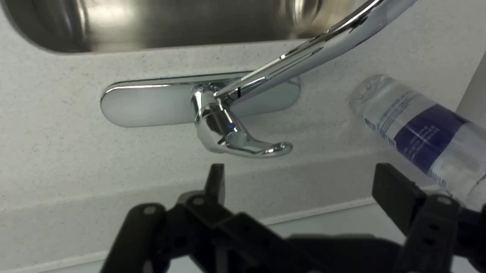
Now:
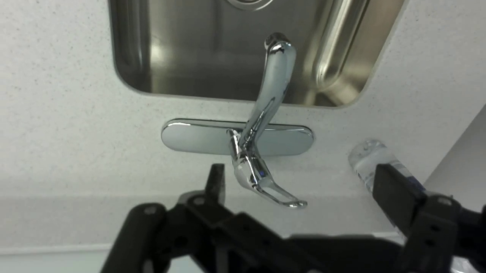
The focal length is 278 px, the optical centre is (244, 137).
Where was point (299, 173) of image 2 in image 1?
[292, 134]
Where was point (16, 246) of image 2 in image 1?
out of view
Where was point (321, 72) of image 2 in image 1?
[298, 8]
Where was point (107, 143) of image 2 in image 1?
[35, 132]
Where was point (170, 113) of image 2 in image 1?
[104, 76]
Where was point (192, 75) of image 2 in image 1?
[143, 41]
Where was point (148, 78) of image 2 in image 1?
[82, 49]
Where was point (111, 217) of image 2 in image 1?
[62, 226]
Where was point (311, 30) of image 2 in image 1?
out of view
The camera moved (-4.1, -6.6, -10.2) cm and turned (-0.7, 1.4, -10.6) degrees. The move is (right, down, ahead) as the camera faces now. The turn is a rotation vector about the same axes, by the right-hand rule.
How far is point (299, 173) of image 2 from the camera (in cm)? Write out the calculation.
Match in image 1: (292, 134)
Lens distortion: small
With the camera's turn undone = (292, 134) rotated by (0.7, -1.4, 10.6) degrees = (285, 139)
Disparity in y = 139 - 173 = -34 px
Pixels from centre = 139 - 137 = 2 px
Depth = (focal length × move down - pixels from centre × move ahead) / disparity = (278 × (-6.6) - 2 × (-10.2)) / (-34) = (-1834.8 - (-20.4)) / (-34) = -1814.4 / (-34) = 53.4 cm
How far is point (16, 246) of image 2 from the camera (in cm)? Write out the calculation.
Match in image 1: out of view, so can't triangulate
Depth by eye ≈ 39.3 cm
